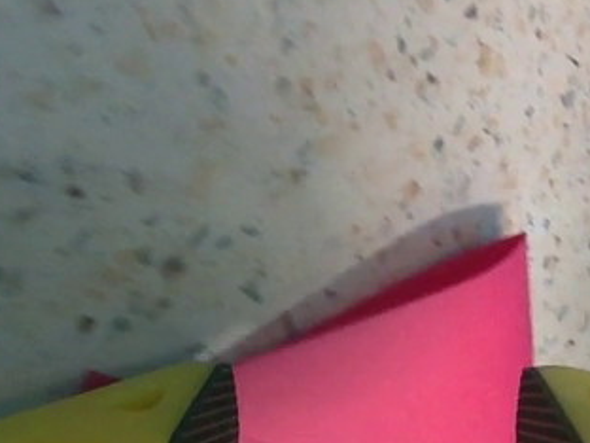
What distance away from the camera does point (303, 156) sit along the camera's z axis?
0.102 metres

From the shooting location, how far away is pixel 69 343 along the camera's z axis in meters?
0.089

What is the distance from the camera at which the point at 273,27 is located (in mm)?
95

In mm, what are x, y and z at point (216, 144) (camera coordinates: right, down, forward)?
(-10, -10, 94)

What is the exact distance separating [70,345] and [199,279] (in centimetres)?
1.7

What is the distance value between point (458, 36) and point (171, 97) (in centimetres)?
5.1

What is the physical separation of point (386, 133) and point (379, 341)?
0.105 feet

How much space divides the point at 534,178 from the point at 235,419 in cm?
7.0

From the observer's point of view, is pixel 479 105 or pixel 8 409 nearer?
pixel 8 409

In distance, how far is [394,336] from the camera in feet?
0.386

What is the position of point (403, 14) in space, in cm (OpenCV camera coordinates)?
(1.6, -3.1, 10.7)

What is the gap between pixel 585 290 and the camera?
0.151 metres

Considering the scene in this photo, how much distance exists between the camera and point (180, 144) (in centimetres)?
9.1

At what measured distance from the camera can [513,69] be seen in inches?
4.89

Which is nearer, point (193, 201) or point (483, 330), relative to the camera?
point (193, 201)

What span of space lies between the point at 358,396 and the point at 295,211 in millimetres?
32

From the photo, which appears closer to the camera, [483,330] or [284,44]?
[284,44]

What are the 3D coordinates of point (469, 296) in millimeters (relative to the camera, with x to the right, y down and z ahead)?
(30, 12, 125)

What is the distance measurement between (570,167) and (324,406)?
6.8 centimetres

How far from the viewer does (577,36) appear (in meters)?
0.133

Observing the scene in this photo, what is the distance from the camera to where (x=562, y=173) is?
0.454ft
